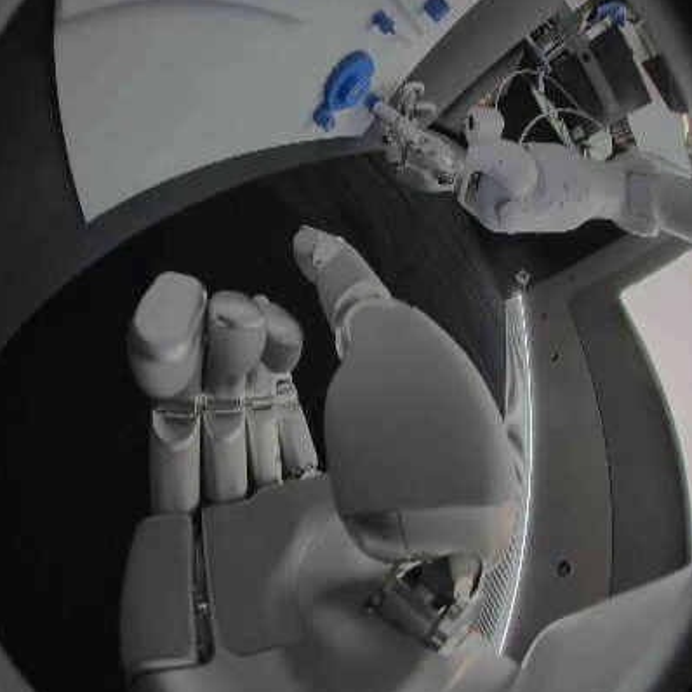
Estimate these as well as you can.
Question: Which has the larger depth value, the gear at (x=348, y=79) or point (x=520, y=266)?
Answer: It's point (x=520, y=266).

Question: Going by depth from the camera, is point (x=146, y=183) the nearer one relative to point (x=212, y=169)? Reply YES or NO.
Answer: YES

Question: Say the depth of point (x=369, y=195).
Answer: 1.152 m.

